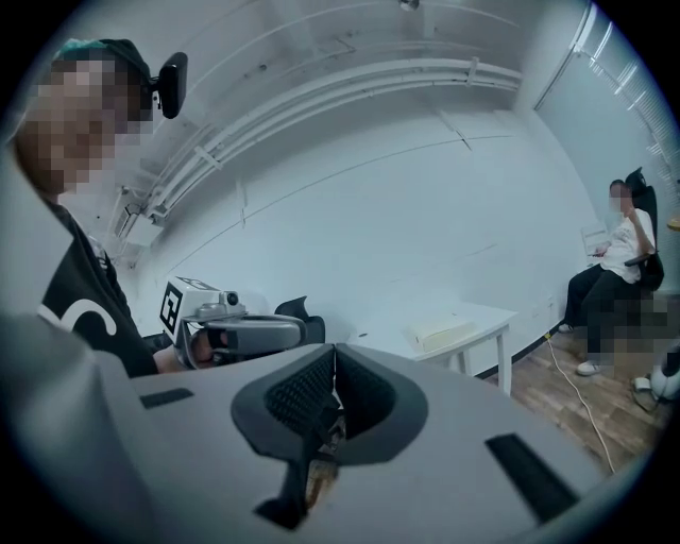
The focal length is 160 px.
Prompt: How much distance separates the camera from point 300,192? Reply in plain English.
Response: Seen from the camera, point 300,192 lies at a depth of 1.46m.

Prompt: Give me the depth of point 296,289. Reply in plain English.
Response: The camera depth at point 296,289 is 1.37m.

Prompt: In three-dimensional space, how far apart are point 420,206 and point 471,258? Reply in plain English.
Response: Point 420,206 and point 471,258 sit about 0.59m from each other.

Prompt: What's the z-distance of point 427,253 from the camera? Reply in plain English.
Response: From where the picture was taken, point 427,253 is about 1.15m away.

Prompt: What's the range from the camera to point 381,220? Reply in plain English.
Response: Along the camera's viewing axis, point 381,220 is 1.26m out.

